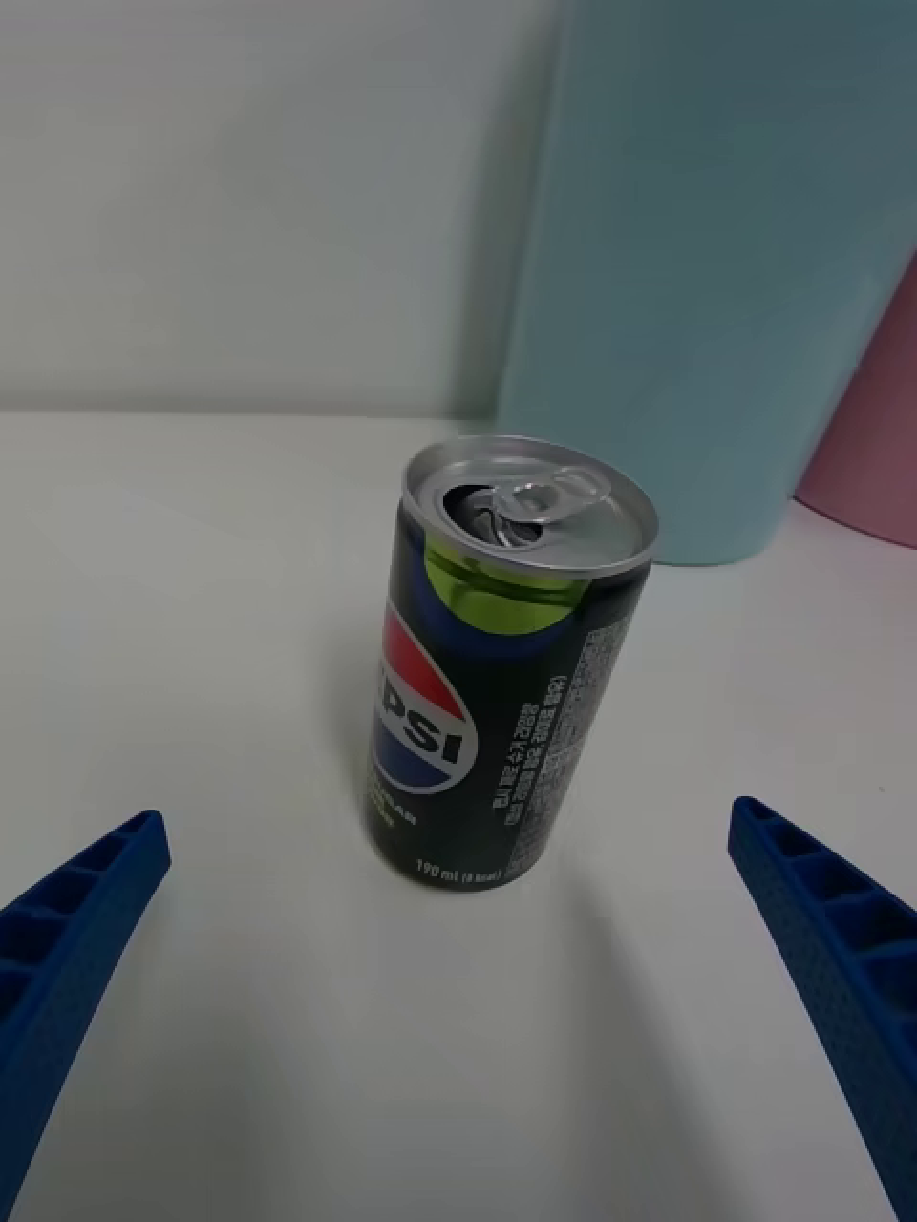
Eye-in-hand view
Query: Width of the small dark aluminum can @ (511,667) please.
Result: 49 millimetres
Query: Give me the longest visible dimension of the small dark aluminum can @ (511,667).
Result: 113 millimetres
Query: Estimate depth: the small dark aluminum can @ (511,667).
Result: 144 millimetres
